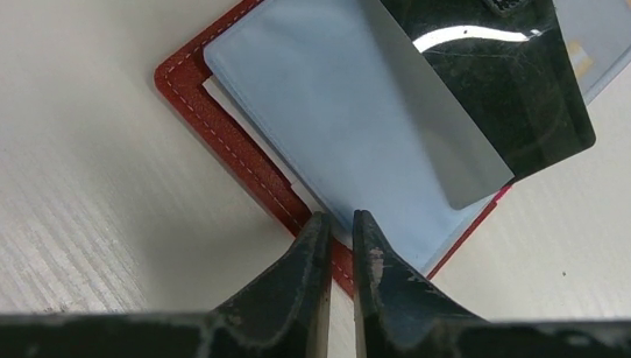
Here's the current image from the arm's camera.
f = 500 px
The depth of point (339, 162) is 15.0 cm.
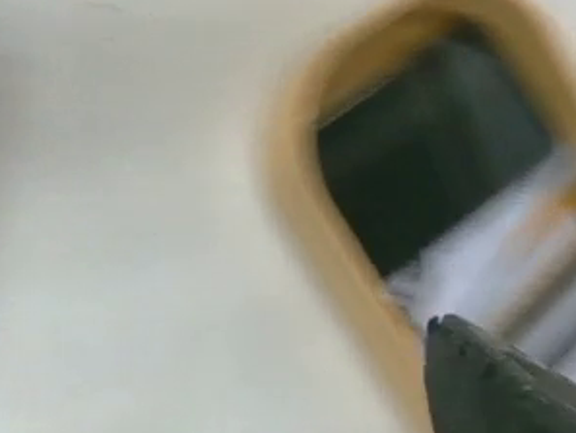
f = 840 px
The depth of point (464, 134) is 28.7 cm.
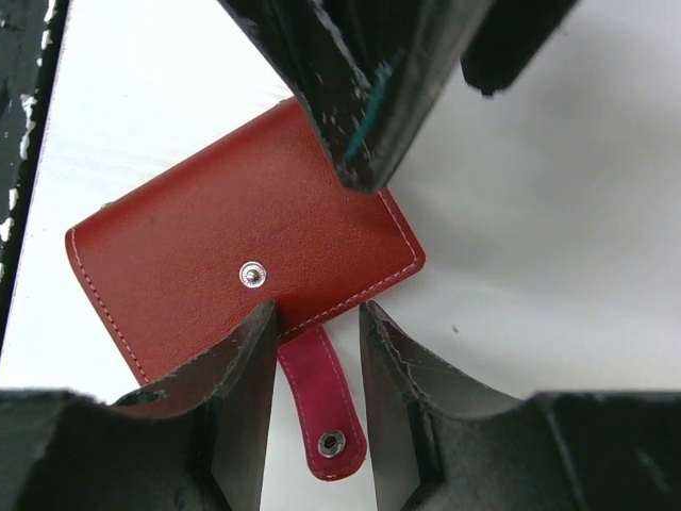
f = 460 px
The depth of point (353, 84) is 8.9 cm.
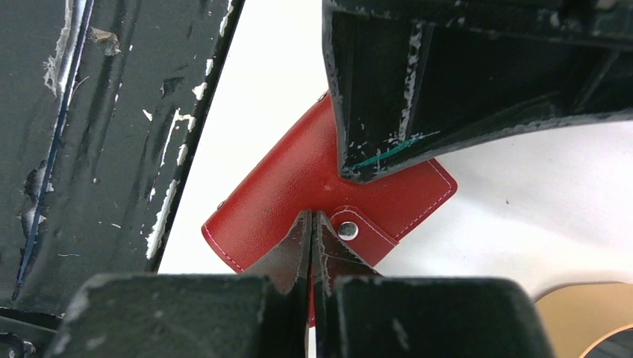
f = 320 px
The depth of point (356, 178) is 13.3 cm.
